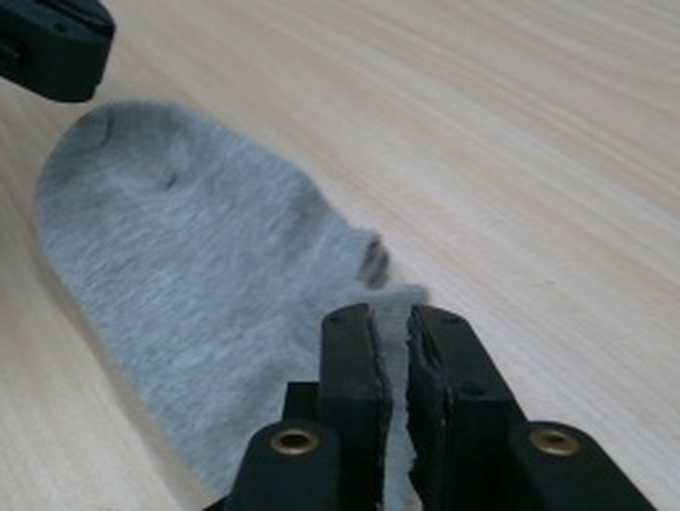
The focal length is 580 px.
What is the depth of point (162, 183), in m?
0.194
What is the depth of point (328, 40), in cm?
25.0
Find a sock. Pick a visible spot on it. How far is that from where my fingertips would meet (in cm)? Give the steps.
Where the fingertips would meet: pixel (384, 349), depth ≈ 11.2 cm
Sock: pixel (214, 327), depth ≈ 16.9 cm
Ahead = object depth - fingertip depth = 16.9 - 11.2 = 5.7 cm
Right of the fingertips ≈ -4.5 cm
Down from the fingertips ≈ -0.3 cm
Distance = sqrt(ahead^2 + right^2 + down^2) = sqrt(5.7^2 + (-4.5)^2 + (-0.3)^2) = 7.3 cm
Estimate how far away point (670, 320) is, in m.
0.164
